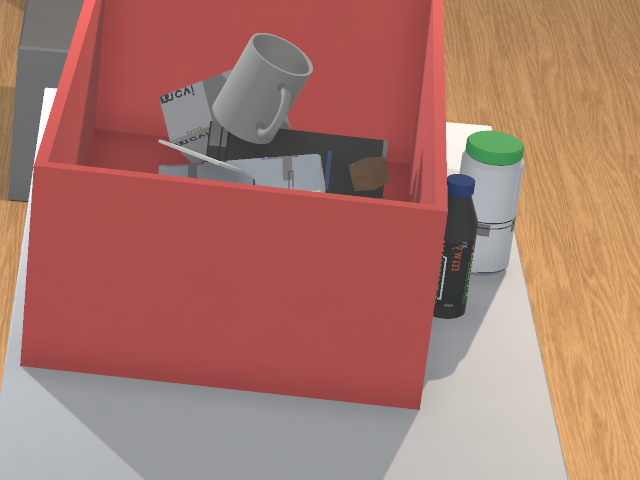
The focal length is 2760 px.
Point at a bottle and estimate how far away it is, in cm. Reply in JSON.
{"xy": [457, 248], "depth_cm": 290.2}
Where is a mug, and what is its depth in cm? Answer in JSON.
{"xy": [262, 88], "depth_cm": 300.1}
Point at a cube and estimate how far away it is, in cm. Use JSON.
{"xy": [369, 173], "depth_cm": 303.0}
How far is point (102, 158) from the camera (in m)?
3.202
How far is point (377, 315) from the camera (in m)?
2.709
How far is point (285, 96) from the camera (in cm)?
298.1
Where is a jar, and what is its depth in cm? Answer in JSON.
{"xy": [493, 195], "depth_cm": 299.1}
